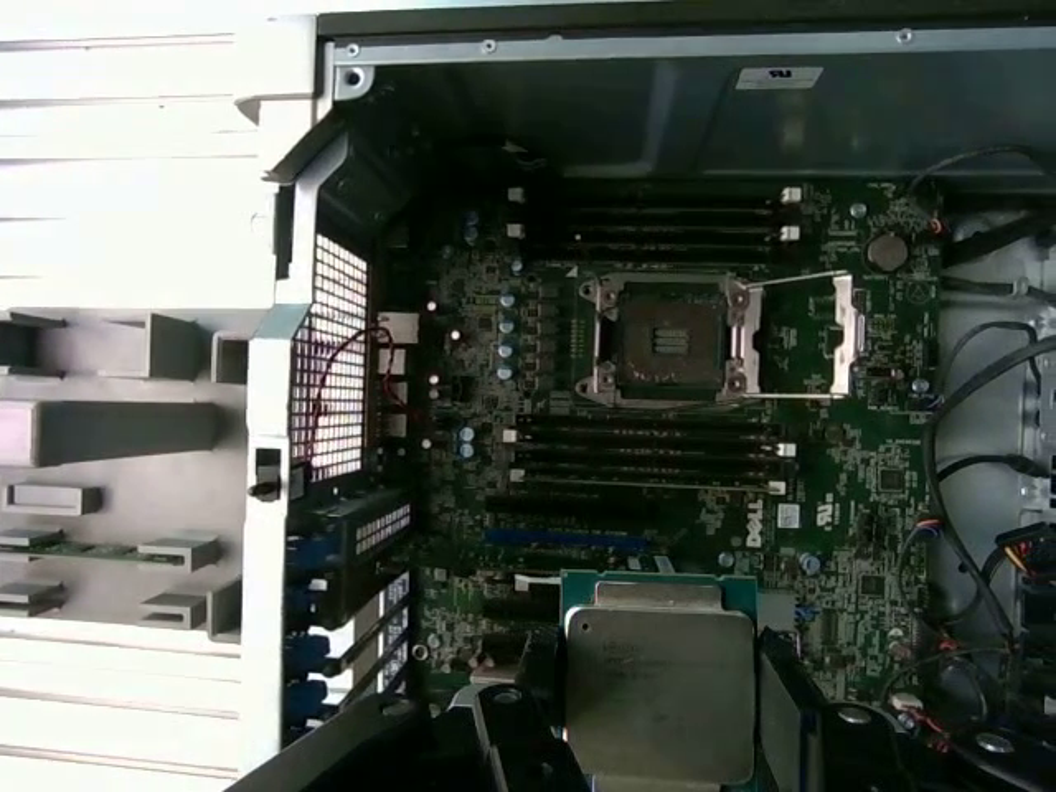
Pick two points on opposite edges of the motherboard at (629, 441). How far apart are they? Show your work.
True size ≈ 28.8 cm
Endpoints: (400, 442), (918, 440)
Size in pixels = √((918 − 400)² + (442 − 440)²) = 518 px
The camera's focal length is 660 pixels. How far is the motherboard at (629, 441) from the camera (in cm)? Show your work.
Distance = focal length × true size ÷ size in pixels = 660 × 28.8 ÷ 518 = 36.7 cm
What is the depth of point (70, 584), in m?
0.430
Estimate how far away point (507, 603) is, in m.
0.379
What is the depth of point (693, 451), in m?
0.366
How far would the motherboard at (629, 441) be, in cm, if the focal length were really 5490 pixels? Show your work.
Distance = focal length × true size ÷ size in pixels = 5490 × 28.8 ÷ 518 = 305.2 cm
